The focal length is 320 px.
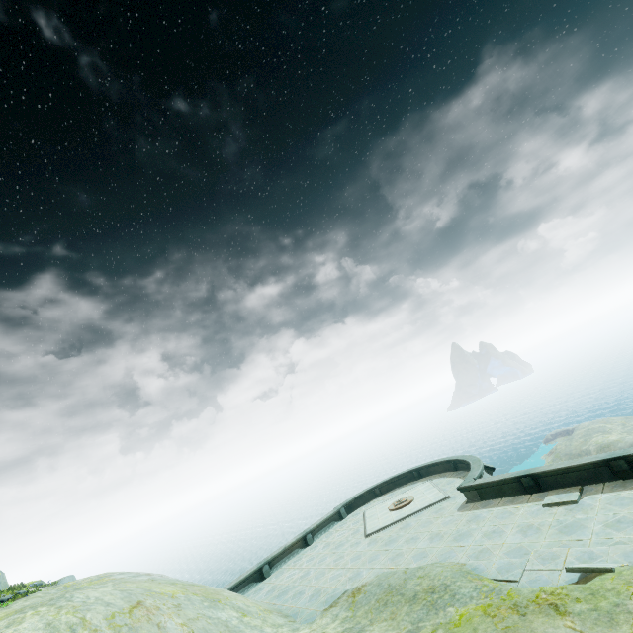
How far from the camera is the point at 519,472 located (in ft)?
51.4

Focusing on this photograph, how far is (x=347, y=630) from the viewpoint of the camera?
1029cm

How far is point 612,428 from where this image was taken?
4512cm

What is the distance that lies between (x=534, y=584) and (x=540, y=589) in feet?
3.97

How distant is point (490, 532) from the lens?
13.3 metres

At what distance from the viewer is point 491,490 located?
16.5 meters

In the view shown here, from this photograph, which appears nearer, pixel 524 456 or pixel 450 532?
pixel 450 532

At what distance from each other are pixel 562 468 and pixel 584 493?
3.80 ft

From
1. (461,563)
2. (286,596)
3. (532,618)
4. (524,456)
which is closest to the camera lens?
(532,618)

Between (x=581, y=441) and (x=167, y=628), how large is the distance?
5642cm

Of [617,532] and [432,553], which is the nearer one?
[617,532]

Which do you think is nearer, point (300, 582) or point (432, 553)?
point (432, 553)

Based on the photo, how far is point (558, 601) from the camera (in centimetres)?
766

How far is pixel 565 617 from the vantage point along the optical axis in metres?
7.14

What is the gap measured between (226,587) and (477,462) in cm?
1721

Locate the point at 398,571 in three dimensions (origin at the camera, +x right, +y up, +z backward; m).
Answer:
(3.29, -10.25, -12.74)

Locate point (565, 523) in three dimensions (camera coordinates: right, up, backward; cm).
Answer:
(910, -758, -1158)

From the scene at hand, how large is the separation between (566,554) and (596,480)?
17.5 feet

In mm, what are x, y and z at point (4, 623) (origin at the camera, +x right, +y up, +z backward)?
(-9266, -9119, -9398)

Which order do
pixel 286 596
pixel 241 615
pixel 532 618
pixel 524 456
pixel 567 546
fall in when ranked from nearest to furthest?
pixel 532 618 → pixel 567 546 → pixel 241 615 → pixel 286 596 → pixel 524 456

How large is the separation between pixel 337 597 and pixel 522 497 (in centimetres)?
972

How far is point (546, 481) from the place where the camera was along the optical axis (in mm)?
14641

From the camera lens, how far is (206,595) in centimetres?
1358
